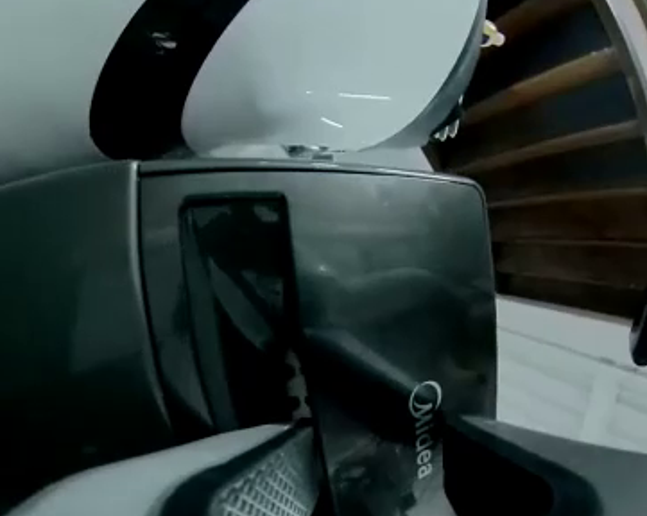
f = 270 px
- i need the depth for the spot at pixel (567, 285)
I need it in inches. Just the number.
= 51.7
- Could you estimate how far the spot at pixel (404, 373) is from the camera, in inches? Just the number.
= 3.5
- For this image, determine the depth of the spot at pixel (422, 378). I need it in inches. Just the number.
= 3.5
